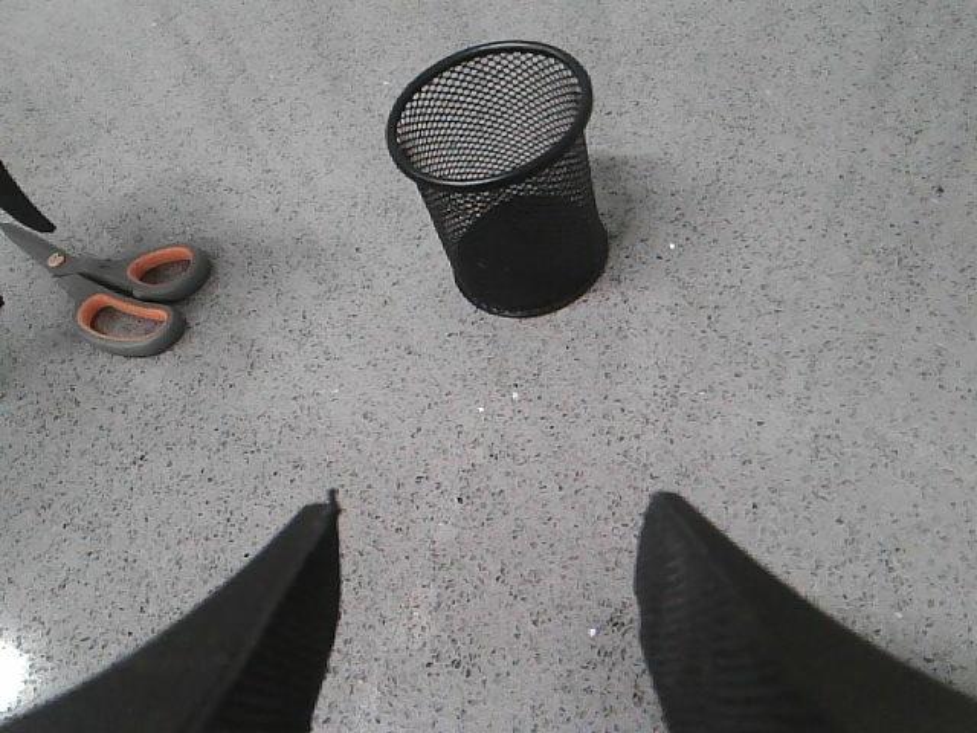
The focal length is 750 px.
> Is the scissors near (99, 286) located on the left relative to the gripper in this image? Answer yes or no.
Yes
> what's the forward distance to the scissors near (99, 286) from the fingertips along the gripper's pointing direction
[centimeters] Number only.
33.5
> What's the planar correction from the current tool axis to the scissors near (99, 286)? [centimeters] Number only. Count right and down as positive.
[-22.8, 5.0]
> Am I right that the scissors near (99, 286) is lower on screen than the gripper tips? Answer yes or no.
No
